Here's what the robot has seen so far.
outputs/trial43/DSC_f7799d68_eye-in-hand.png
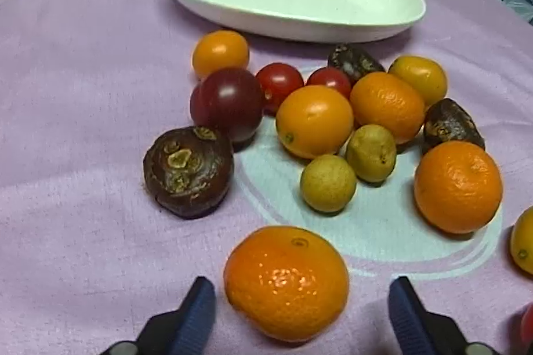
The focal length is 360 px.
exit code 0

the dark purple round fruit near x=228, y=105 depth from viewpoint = 0.164 m
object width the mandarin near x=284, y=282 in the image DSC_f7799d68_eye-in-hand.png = 0.041 m
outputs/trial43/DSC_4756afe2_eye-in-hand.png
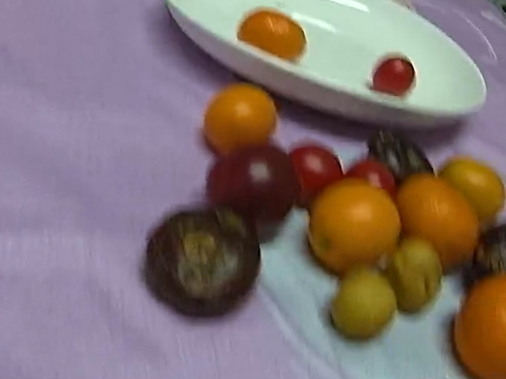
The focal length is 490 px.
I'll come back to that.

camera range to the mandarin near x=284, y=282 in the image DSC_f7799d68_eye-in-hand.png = 0.107 m
